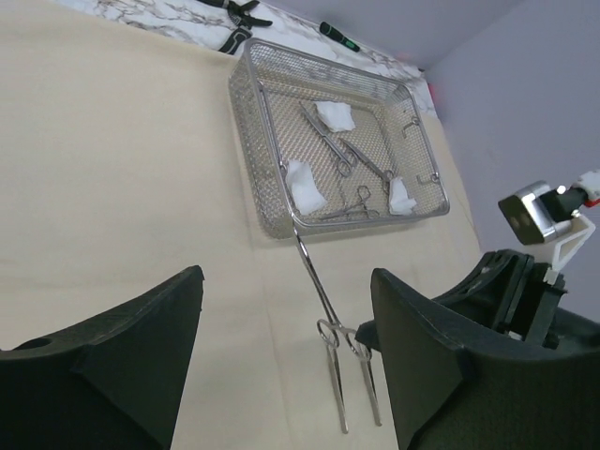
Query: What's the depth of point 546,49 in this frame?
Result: 71 centimeters.
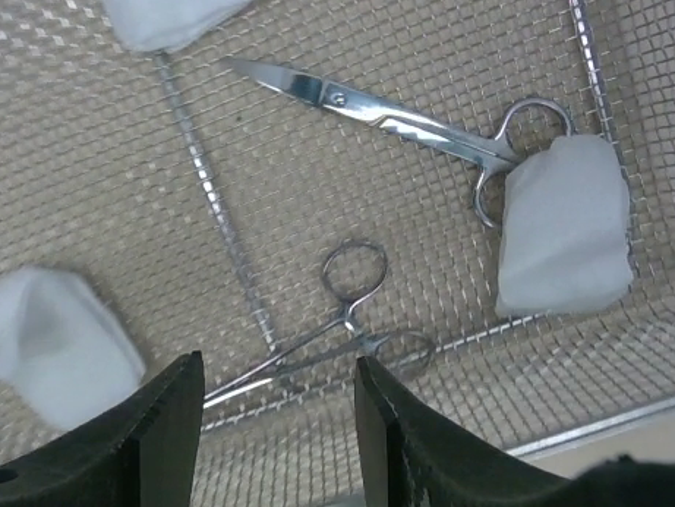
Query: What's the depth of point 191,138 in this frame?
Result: 23 centimeters.
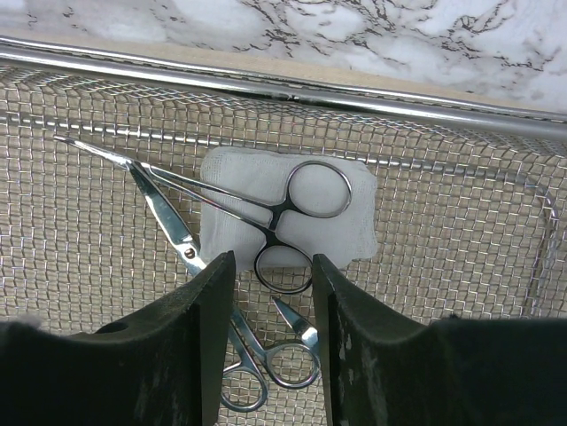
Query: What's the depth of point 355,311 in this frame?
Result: 8 centimeters.
